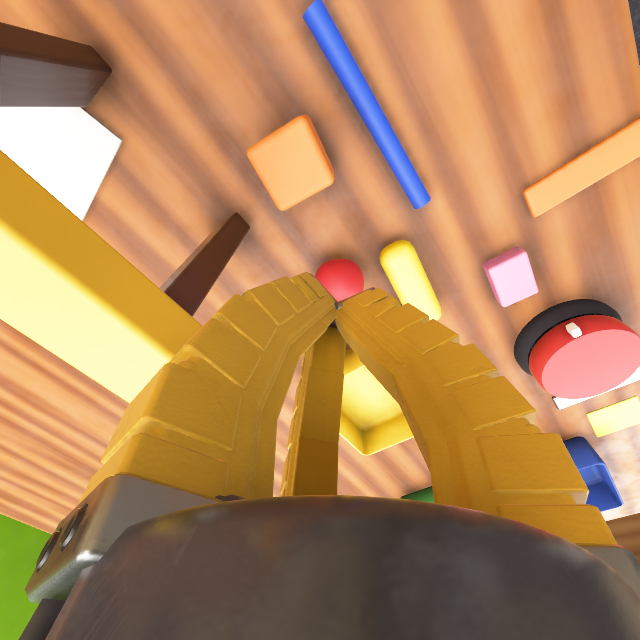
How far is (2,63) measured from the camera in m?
0.166

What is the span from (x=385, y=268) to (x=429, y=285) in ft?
0.160

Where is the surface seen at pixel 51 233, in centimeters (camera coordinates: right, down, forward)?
(-10.8, -3.5, 12.9)

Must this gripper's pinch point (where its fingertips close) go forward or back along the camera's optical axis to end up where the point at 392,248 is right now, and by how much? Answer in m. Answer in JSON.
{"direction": "forward", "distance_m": 0.162}

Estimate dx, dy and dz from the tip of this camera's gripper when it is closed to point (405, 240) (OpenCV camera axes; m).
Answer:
(0.076, -0.074, 0.168)

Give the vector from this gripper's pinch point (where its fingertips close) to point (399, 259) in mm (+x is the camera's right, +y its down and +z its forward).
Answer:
(68, -55, 161)

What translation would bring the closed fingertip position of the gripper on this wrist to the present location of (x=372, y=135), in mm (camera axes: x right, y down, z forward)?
(37, -146, 120)

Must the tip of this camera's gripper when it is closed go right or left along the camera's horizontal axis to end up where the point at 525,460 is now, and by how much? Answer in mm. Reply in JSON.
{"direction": "right", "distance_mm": 33}

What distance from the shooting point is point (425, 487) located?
55.2 cm

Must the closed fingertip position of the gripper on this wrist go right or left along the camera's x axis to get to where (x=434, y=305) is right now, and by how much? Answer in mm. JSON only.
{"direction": "right", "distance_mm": 111}

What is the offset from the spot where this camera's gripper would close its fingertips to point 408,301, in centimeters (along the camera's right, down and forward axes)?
(8.4, -1.7, 18.6)

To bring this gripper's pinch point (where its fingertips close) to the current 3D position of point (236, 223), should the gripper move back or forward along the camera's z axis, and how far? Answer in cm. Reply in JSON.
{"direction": "forward", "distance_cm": 14.8}

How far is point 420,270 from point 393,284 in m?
0.028

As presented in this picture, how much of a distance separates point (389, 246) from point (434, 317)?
90 millimetres

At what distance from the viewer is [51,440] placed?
503mm

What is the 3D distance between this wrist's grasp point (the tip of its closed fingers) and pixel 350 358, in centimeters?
23.7

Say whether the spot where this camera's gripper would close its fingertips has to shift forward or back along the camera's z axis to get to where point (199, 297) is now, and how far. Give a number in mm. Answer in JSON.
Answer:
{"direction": "forward", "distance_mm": 53}

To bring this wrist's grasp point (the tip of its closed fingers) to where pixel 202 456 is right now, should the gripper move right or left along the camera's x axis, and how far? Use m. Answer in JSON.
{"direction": "left", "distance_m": 0.023}

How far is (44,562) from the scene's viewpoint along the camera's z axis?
0.127ft

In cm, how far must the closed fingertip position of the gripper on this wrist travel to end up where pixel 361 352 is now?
3.0
